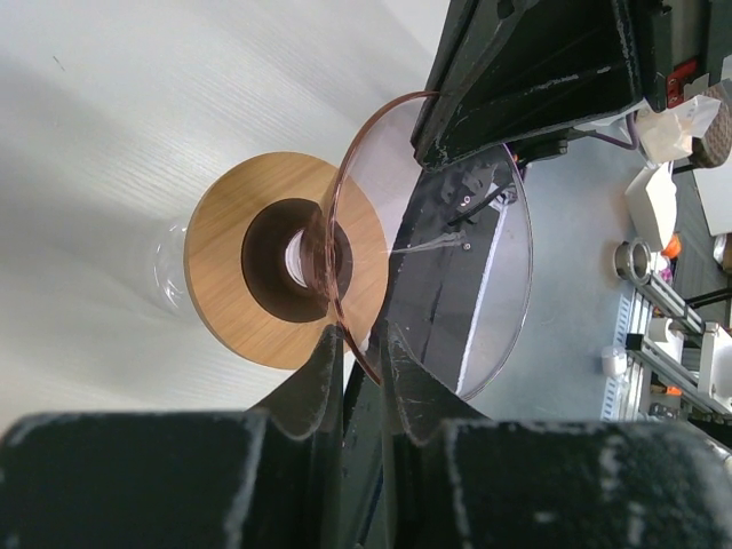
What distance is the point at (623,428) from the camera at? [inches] 1.3
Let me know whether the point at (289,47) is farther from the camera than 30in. no
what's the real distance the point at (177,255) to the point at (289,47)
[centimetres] 21.5
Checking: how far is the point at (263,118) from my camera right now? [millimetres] 383
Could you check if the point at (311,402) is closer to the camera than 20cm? yes
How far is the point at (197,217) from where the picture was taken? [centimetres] 21.1
